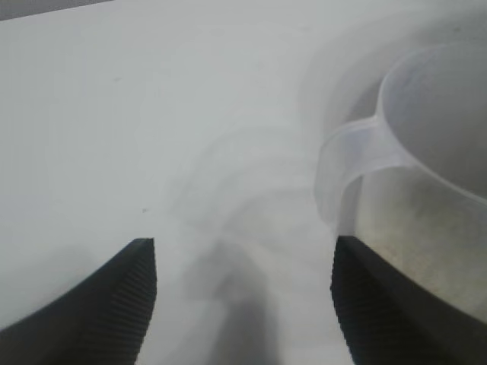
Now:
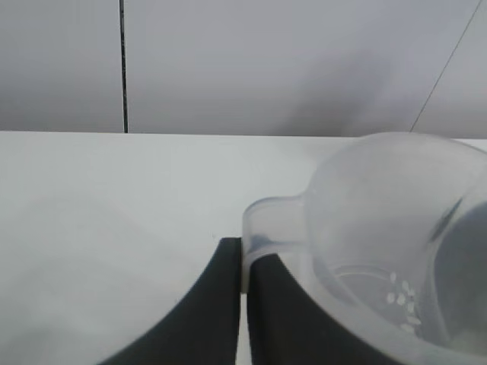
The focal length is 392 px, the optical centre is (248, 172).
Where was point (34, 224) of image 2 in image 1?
[69, 86]
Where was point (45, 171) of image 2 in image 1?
[67, 42]
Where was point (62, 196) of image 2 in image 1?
[90, 59]
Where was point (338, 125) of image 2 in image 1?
out of view
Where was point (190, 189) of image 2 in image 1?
[222, 29]
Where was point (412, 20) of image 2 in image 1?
out of view
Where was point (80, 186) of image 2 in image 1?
[106, 48]
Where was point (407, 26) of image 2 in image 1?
out of view
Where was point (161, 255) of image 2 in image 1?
[206, 90]
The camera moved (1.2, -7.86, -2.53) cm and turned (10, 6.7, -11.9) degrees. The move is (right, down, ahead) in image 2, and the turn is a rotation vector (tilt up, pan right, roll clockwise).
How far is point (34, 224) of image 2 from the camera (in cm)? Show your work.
In image 1: (69, 86)
Lens distortion: small
Without the rotation = (69, 86) rotated by (-10, -6.7, 11.9) degrees = (33, 112)
Parallax in y = 112 − 224 = -112 px
Pixels from centre = 112 − 172 = -60 px
Depth = (focal length × move down − pixels from centre × move ahead) ÷ parallax = (392 × (-7.86) − (-60) × (-2.53)) ÷ (-112) = (-3081.12 − 151.8) ÷ (-112) = -3232.92 ÷ (-112) = 28.9 cm
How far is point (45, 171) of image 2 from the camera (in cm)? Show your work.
In image 1: (67, 42)
Lens distortion: small
Without the rotation = (67, 42) rotated by (-10, -6.7, 11.9) degrees = (44, 70)
Parallax in y = 70 − 171 = -101 px
Pixels from centre = 70 − 172 = -102 px
Depth = (focal length × move down − pixels from centre × move ahead) ÷ parallax = (392 × (-7.86) − (-102) × (-2.53)) ÷ (-101) = (-3081.12 − 258.06) ÷ (-101) = -3339.18 ÷ (-101) = 33.1 cm
